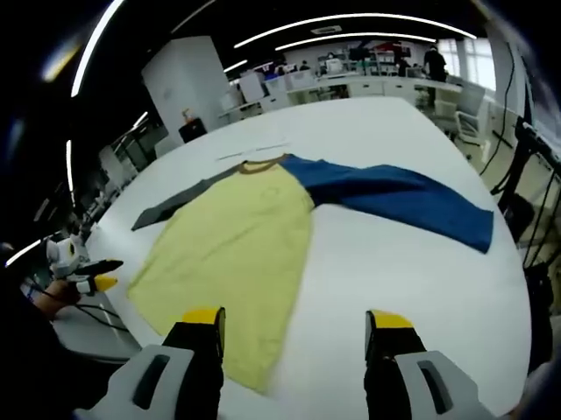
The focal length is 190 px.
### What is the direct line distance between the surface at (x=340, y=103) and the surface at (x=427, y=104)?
About 407.7 cm apart.

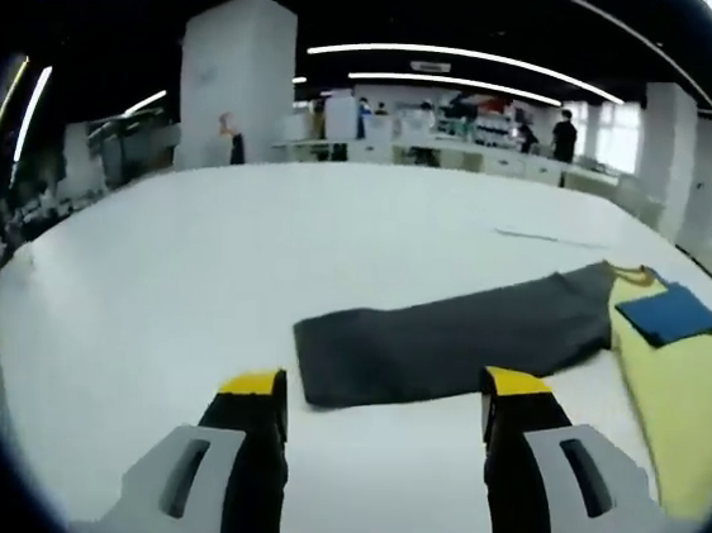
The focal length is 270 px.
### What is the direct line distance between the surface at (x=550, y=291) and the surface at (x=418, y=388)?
About 20.5 cm apart.

